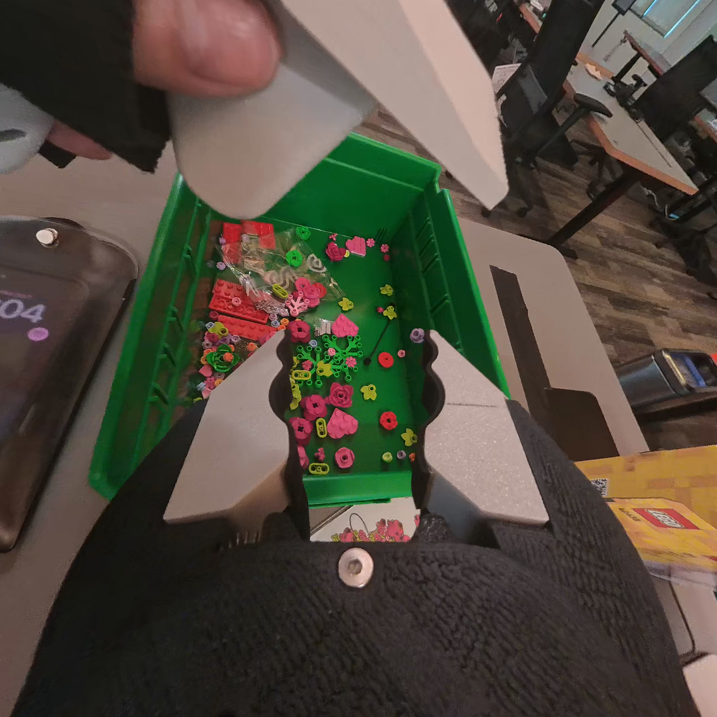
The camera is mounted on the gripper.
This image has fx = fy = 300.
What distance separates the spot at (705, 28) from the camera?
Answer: around 428.7 centimetres
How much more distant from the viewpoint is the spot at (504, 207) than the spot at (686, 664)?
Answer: around 195.0 centimetres
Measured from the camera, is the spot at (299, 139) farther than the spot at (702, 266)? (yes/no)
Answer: no
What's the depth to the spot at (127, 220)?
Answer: around 26.8 centimetres
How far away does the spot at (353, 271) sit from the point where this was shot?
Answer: around 33.4 centimetres
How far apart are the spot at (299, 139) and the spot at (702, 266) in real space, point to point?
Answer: around 455.3 centimetres
